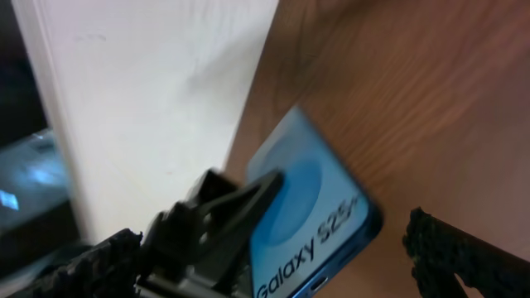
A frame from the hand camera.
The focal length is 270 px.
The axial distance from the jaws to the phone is 2 cm.
